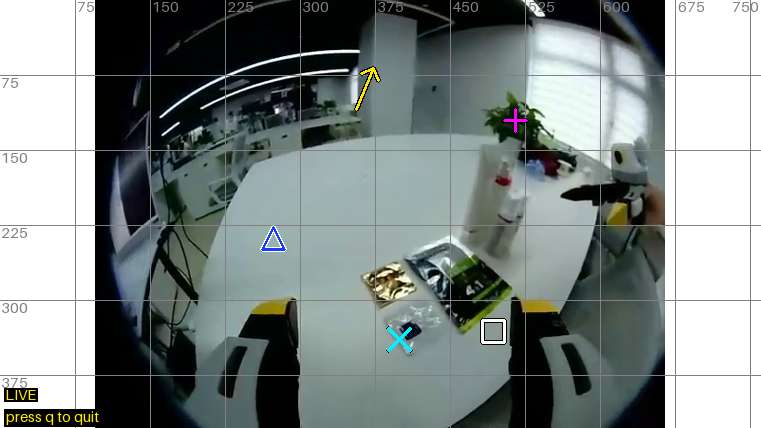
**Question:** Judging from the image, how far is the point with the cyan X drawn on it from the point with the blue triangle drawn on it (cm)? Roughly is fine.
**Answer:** 32

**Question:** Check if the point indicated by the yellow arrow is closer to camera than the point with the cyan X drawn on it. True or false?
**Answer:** false

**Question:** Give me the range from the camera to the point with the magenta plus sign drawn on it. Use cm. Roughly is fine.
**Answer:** 78

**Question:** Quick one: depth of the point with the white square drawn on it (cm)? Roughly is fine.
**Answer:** 20

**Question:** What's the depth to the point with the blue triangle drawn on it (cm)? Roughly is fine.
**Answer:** 33

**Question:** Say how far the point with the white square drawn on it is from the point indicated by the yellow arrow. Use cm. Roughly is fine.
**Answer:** 289

